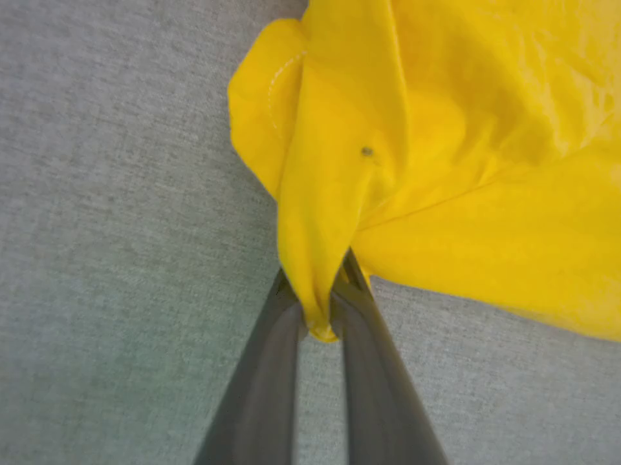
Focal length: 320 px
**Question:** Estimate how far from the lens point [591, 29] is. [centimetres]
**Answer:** 11.2 centimeters

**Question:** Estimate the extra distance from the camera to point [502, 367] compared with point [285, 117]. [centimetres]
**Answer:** 3.3 centimeters

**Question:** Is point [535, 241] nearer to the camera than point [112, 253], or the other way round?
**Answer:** point [112, 253]

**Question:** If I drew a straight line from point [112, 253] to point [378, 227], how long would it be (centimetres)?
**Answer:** 8.5 centimeters

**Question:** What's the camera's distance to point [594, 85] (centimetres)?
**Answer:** 11.4 centimeters

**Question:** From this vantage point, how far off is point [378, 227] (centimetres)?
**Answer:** 10.8 centimeters

